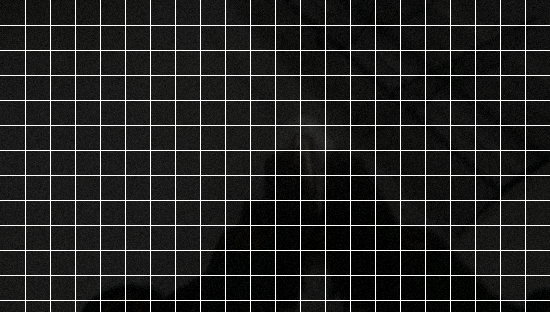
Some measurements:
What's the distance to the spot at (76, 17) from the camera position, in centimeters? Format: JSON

{"value_cm": 23.7}

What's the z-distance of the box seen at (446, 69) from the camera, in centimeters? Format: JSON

{"value_cm": 17.3}

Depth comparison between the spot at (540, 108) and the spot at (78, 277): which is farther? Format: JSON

{"value": "spot at (540, 108)"}

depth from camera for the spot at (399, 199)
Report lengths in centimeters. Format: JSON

{"value_cm": 15.7}

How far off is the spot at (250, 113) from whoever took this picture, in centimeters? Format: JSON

{"value_cm": 18.7}

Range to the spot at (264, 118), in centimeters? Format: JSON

{"value_cm": 18.4}

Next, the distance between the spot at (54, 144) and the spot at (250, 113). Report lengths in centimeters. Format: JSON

{"value_cm": 9.6}

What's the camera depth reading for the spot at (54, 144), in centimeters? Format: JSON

{"value_cm": 17.9}

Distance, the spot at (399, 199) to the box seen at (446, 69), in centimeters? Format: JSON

{"value_cm": 6.7}

